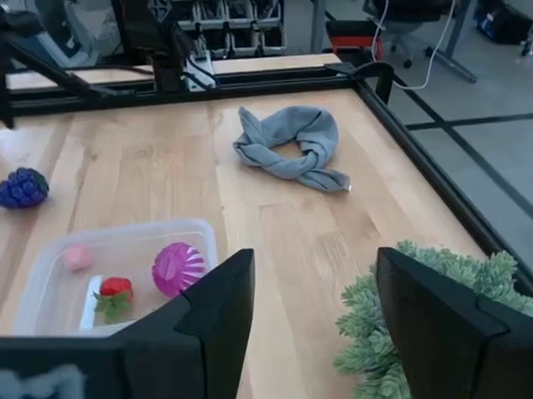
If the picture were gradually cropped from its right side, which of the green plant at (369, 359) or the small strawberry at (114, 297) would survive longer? the small strawberry
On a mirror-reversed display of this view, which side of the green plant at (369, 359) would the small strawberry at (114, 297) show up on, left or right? right
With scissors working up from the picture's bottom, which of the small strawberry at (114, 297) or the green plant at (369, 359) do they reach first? the green plant
